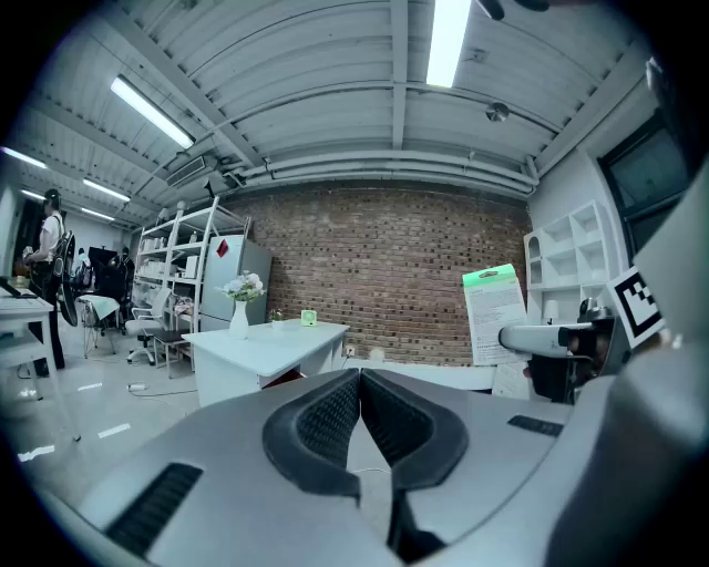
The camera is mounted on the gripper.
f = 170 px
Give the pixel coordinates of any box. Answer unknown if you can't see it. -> <495, 313>
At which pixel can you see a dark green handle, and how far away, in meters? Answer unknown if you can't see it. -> unknown
